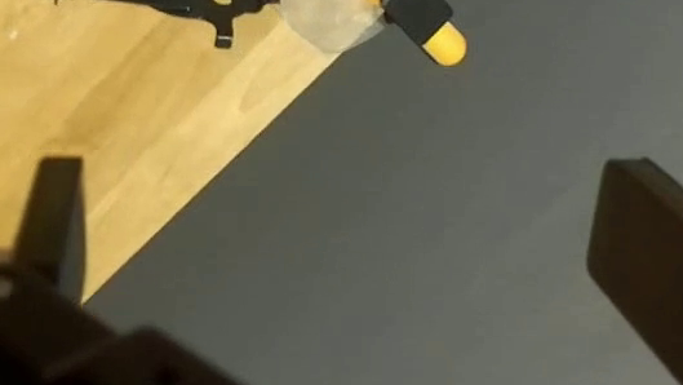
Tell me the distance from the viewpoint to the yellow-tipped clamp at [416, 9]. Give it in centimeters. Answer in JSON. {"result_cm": 54.5}
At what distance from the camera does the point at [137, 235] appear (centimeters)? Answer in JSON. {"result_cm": 58.2}
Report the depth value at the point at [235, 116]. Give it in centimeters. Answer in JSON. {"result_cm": 56.0}
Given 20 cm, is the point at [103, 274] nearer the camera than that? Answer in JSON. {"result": false}
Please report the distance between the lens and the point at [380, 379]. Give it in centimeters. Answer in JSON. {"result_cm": 81.9}
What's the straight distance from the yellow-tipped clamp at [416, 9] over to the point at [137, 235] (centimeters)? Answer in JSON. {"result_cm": 21.7}
